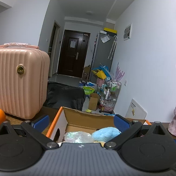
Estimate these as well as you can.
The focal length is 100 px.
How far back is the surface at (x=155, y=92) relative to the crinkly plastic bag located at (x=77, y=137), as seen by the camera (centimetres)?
The surface at (x=155, y=92) is farther by 73.2 cm.
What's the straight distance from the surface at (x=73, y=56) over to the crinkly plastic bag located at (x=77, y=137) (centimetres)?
About 452.7 cm.
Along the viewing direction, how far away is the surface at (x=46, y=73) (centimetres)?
It's about 34.9 cm away.
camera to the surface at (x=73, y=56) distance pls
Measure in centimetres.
Its depth is about 438.9 cm.
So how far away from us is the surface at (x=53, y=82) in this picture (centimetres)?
I'd say 110.4 cm.
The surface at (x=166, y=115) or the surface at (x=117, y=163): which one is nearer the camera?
The surface at (x=117, y=163) is in front.
